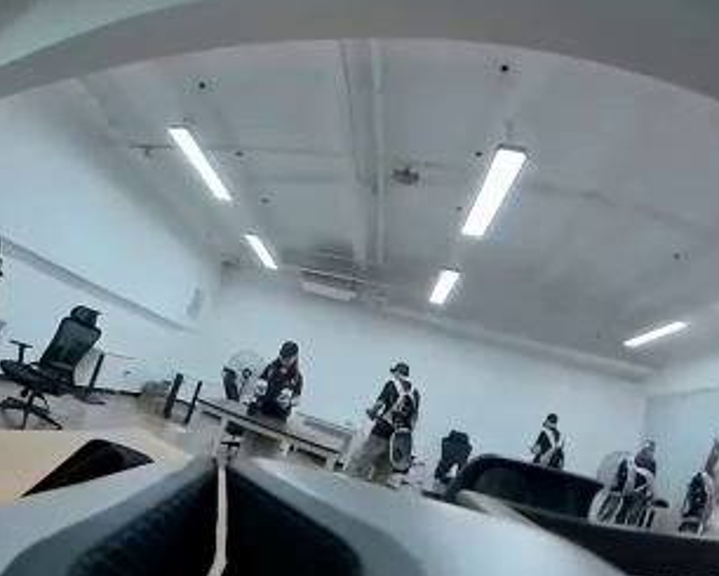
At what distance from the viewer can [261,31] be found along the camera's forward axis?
3.451 ft

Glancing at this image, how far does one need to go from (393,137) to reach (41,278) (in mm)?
4309

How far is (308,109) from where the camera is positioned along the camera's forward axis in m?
3.22

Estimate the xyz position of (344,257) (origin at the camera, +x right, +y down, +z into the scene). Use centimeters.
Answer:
(-25.9, -54.6, 650.6)

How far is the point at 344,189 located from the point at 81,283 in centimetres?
366.1

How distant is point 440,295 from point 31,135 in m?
5.51

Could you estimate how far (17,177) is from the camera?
2.31 m

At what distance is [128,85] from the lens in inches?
111.37

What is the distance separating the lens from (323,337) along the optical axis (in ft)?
21.14

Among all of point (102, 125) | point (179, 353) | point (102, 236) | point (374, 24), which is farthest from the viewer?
point (179, 353)

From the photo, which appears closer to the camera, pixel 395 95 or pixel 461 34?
pixel 461 34

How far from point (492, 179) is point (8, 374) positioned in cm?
422.4

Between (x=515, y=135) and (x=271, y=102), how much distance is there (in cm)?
237.5

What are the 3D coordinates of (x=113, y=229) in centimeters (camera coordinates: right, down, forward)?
(-315.3, -79.9, 384.7)

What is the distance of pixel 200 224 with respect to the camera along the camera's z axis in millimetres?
5542

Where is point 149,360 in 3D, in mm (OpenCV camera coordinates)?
(-3499, 1311, 5263)

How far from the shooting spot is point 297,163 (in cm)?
412.2

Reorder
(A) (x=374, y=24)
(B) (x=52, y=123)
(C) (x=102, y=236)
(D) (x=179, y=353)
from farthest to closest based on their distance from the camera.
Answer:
(D) (x=179, y=353) > (C) (x=102, y=236) > (B) (x=52, y=123) > (A) (x=374, y=24)

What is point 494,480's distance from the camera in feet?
2.33

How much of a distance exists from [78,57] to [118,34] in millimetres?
326

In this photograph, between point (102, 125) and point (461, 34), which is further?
point (102, 125)

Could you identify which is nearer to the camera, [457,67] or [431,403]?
[457,67]

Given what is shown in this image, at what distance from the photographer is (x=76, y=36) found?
0.99 meters
